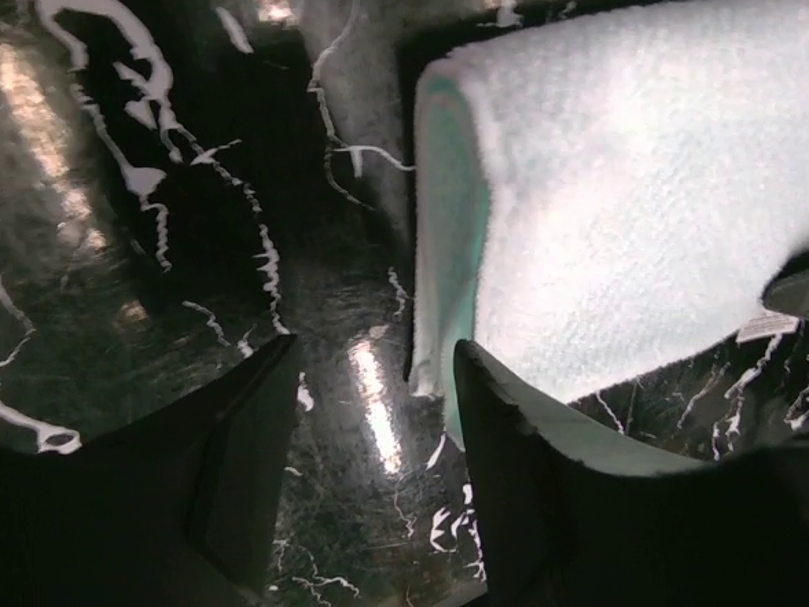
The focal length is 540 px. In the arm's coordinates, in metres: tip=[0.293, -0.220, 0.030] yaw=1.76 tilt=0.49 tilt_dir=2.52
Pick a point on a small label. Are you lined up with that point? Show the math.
Small label: pixel (772, 324)
Spot straight below the gripper: (353, 314)
Offset right in the picture ≈ 0.212 m
Offset up in the picture ≈ -0.054 m
Picture right, in the arm's axes = (cos(yaw), sin(yaw)) = (cos(1.76), sin(1.76)) = (-0.188, 0.982)
Picture up, in the arm's axes = (-sin(yaw), cos(yaw)) = (-0.982, -0.188)
Move = offset right · picture right + offset up · picture up = 0.212 · (-0.188, 0.982) + (-0.054) · (-0.982, -0.188) = (0.013, 0.218) m
Goal = tip + move = (0.293, -0.220) + (0.013, 0.218) = (0.306, -0.002) m
Distance to move = √(0.013² + 0.218²) = 0.218 m
Lined up (within 0.02 m)? 0.218 ≥ 0.02, so no
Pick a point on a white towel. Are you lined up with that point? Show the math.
White towel: pixel (620, 170)
Spot straight below the gripper: (353, 314)
Offset right in the picture ≈ 0.070 m
Offset up in the picture ≈ 0.045 m
Picture right, in the arm's axes = (cos(yaw), sin(yaw)) = (cos(1.76), sin(1.76)) = (-0.188, 0.982)
Picture up, in the arm's axes = (-sin(yaw), cos(yaw)) = (-0.982, -0.188)
Move = offset right · picture right + offset up · picture up = 0.070 · (-0.188, 0.982) + 0.045 · (-0.982, -0.188) = (-0.057, 0.060) m
Goal = tip + move = (0.293, -0.220) + (-0.057, 0.060) = (0.236, -0.160) m
Distance to move = √((-0.057)² + 0.060²) = 0.083 m
Lined up (within 0.02 m)? 0.083 ≥ 0.02, so no
